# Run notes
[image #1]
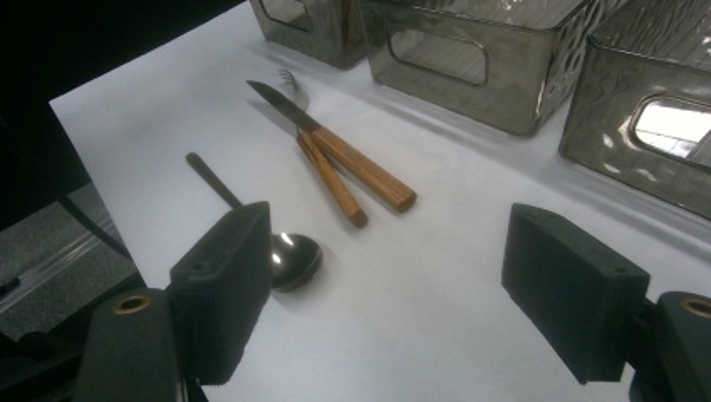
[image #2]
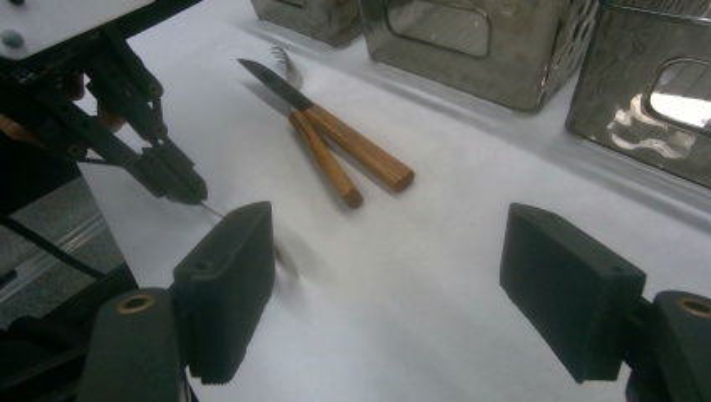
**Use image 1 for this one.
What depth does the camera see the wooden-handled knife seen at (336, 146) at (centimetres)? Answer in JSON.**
{"answer_cm": 26.0}

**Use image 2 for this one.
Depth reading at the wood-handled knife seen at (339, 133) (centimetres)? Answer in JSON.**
{"answer_cm": 24.1}

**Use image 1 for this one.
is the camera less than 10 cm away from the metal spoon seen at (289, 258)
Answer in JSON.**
{"answer": false}

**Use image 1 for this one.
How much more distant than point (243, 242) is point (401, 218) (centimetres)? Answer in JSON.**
{"answer_cm": 14.7}

